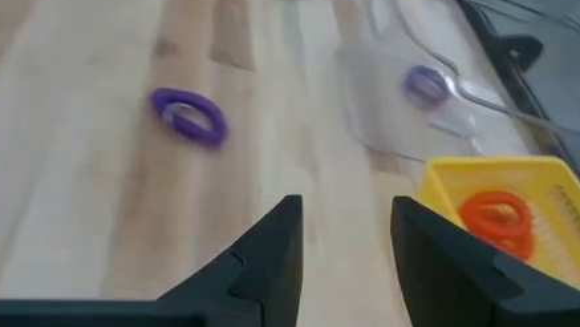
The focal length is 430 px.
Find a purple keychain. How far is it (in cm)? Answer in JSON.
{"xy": [167, 99], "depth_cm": 30.1}
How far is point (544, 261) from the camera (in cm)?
34.3
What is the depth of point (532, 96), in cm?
50.3
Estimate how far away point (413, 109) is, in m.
0.42
